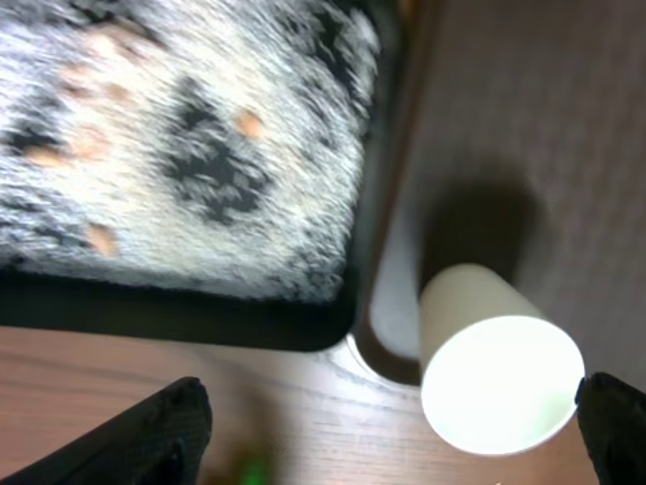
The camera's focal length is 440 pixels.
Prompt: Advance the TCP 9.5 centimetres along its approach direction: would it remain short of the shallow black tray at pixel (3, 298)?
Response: Yes

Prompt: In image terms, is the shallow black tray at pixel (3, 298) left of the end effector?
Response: Yes

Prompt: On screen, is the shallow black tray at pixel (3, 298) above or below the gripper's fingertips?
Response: Above

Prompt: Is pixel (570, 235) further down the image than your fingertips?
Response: No

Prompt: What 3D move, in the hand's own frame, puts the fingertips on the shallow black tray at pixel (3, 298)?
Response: Left by 21.3 centimetres, down by 6.0 centimetres, forward by 13.0 centimetres

